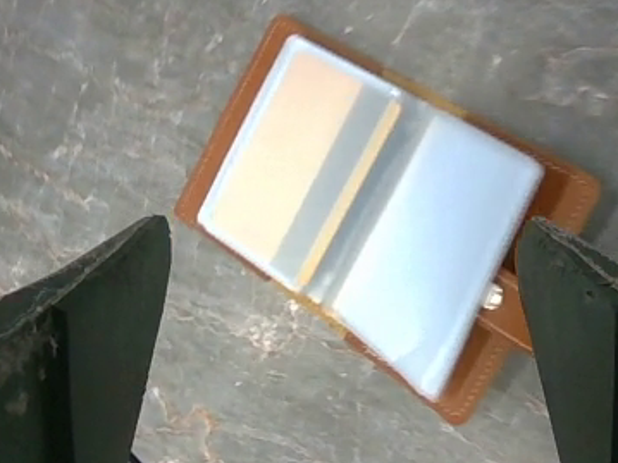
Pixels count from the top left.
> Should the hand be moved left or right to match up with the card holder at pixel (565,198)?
The answer is right.
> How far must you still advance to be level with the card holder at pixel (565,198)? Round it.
Approx. 6 centimeters.
